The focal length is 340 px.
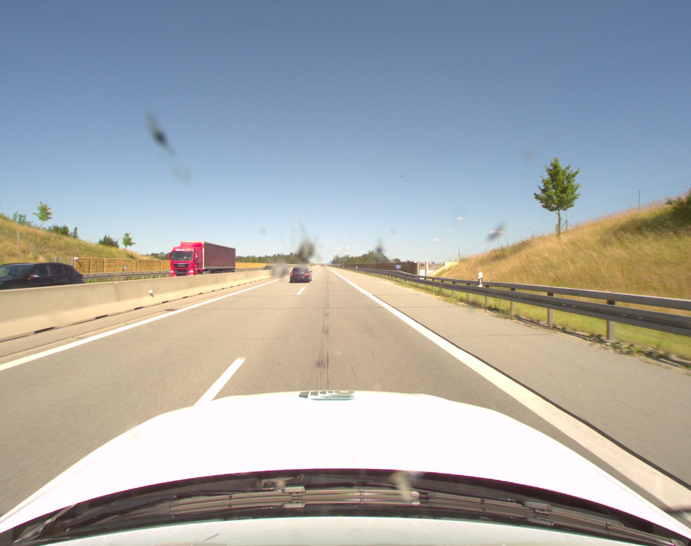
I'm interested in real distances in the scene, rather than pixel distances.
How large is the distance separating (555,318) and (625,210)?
14.7 metres

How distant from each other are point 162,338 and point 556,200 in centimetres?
2362

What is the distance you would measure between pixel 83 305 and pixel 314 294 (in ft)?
33.6

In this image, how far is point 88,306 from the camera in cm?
913

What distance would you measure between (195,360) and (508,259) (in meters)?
22.9

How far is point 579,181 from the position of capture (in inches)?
857

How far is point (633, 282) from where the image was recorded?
13.2 metres

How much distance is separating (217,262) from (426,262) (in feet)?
79.3

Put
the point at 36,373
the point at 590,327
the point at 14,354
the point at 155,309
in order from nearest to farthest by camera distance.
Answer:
the point at 36,373 < the point at 14,354 < the point at 590,327 < the point at 155,309

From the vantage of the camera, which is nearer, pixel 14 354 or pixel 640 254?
pixel 14 354

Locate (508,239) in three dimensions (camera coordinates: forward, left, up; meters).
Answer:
(29.42, -13.49, 2.83)

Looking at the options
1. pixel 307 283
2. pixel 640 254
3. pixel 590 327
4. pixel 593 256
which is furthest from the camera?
pixel 307 283

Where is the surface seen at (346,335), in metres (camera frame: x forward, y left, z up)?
(7.24, 0.02, -1.29)

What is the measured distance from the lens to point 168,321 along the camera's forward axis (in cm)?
912

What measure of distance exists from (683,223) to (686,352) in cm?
1308

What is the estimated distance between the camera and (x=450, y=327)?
8231mm

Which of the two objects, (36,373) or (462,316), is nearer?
(36,373)

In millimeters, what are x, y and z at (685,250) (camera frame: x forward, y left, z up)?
(13201, -12203, 845)

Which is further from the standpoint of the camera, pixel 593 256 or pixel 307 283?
pixel 307 283

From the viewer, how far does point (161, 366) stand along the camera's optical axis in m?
4.98

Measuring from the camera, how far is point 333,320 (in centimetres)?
921

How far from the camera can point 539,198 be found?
22943mm

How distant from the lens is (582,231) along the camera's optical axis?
808 inches
